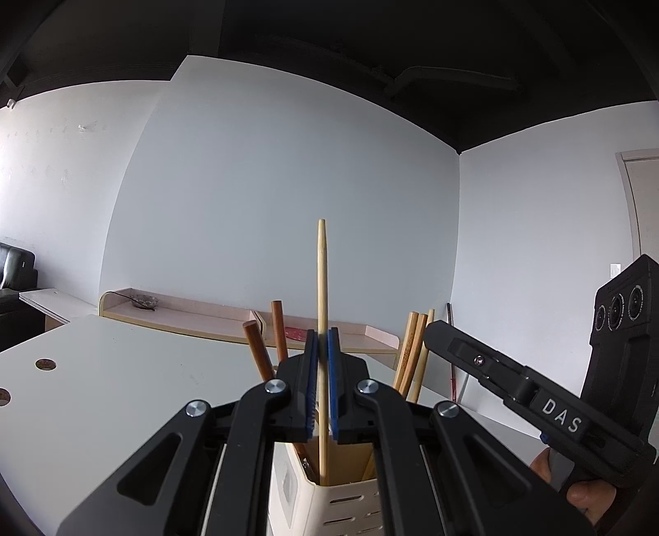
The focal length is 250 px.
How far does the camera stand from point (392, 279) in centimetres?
187.0

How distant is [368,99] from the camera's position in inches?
69.14

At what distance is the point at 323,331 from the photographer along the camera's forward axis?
0.130m

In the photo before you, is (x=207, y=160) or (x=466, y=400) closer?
(x=207, y=160)

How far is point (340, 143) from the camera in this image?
1678mm

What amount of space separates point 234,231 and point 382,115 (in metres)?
1.550

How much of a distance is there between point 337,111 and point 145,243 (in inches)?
65.00

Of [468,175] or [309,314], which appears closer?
[309,314]

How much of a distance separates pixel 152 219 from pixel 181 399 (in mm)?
1272

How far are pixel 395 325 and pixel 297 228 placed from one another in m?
1.042

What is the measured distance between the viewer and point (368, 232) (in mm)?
1778

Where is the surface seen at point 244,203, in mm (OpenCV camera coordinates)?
(-501, -458, 1463)

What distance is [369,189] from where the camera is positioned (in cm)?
177.2

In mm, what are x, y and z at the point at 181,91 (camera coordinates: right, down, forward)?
(-1030, -1336, 1228)

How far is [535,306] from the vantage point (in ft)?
4.340

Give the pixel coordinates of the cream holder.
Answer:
(330, 507)

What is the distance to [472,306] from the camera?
1.868 m

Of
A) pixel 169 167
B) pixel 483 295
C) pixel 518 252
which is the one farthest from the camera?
pixel 483 295
